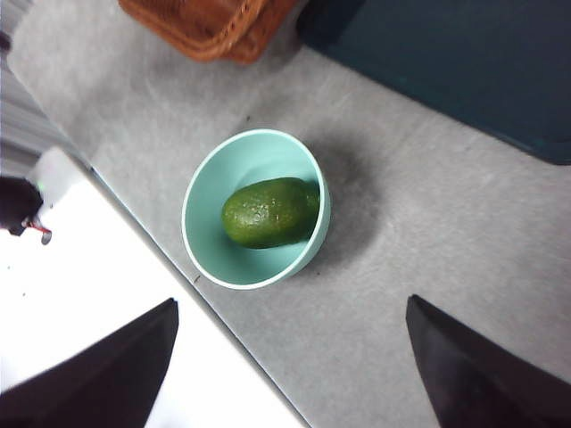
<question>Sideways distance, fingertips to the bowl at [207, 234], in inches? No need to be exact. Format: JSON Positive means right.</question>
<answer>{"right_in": -3}</answer>
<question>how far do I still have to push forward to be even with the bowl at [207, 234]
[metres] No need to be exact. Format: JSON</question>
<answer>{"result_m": 0.19}</answer>
